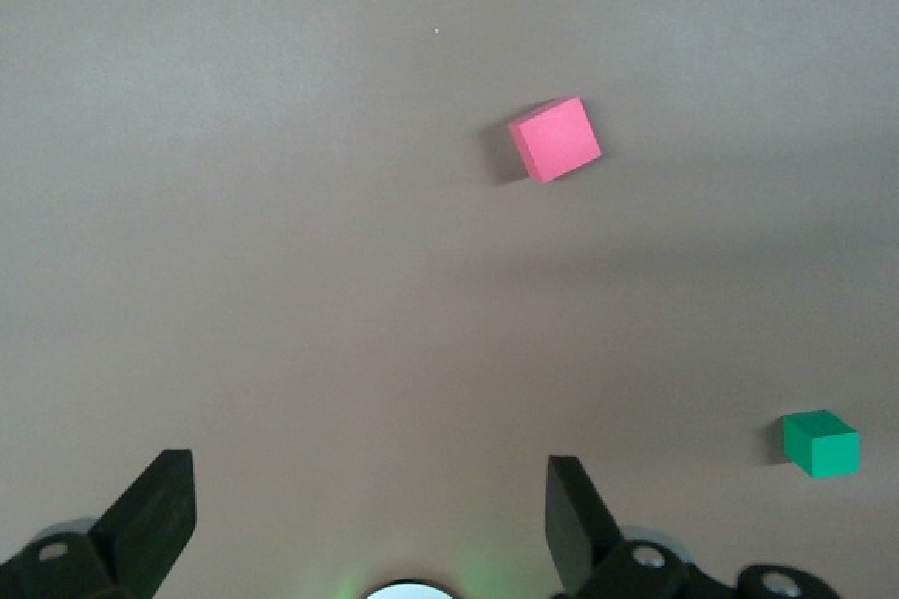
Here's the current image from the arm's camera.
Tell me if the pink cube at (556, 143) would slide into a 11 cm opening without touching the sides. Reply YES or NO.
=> YES.
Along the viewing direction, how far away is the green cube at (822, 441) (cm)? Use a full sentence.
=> The depth of the green cube at (822, 441) is 63.0 cm.
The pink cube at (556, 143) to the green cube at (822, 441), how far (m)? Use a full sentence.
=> The distance from the pink cube at (556, 143) to the green cube at (822, 441) is 0.435 m.
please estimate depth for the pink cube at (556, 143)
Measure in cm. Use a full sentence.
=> The pink cube at (556, 143) appears at a camera distance of 54.5 cm.
